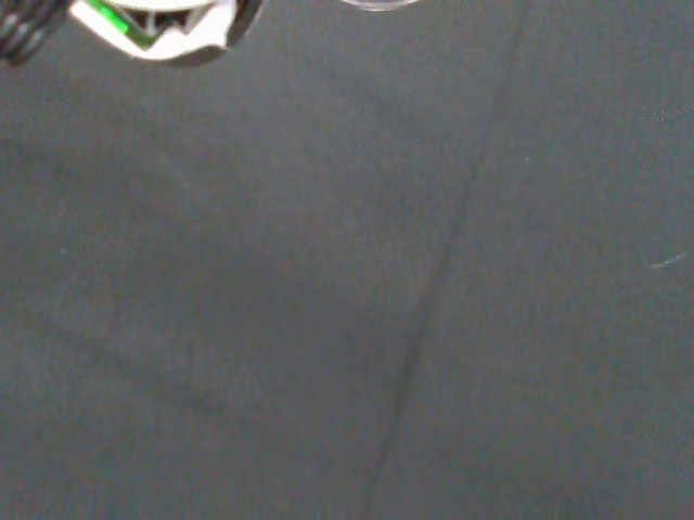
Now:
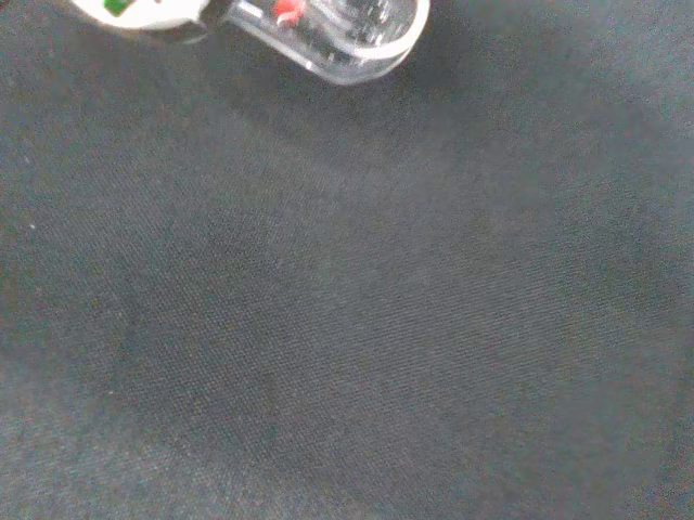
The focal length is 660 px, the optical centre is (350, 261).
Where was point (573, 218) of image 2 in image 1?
[366, 271]
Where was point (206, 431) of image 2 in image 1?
[156, 366]
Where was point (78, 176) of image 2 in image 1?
[93, 218]
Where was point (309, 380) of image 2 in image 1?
[214, 344]
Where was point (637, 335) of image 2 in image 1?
[391, 336]
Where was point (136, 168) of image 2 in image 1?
[126, 218]
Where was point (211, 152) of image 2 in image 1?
[170, 213]
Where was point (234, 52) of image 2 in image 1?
[187, 157]
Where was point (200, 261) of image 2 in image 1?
[159, 274]
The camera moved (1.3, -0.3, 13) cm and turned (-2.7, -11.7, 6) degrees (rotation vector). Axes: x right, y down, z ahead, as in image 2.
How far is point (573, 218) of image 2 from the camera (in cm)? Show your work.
In image 1: (366, 271)
Lens distortion: small
With the camera's turn undone = (366, 271) rotated by (2.7, 11.7, -6) degrees = (503, 231)
Shift in x = 503 - 573 = -70 px
Pixels from centre = 503 - 350 = 153 px
Depth = (focal length × move right - pixels from centre × move ahead) / shift = (660 × 1.3 - 153 × 13) / (-70) = (858 - 1989) / (-70) = -1131 / (-70) = 16.2 cm
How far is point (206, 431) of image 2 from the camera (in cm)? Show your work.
In image 1: (156, 366)
Lens distortion: small
With the camera's turn undone = (156, 366) rotated by (2.7, 11.7, -6) degrees = (306, 343)
Shift in x = 306 - 206 = 100 px
Pixels from centre = 306 - 350 = -44 px
Depth = (focal length × move right - pixels from centre × move ahead) / shift = (660 × 1.3 - (-44) × 13) / 100 = (858 - (-572)) / 100 = 1430 / 100 = 14.3 cm
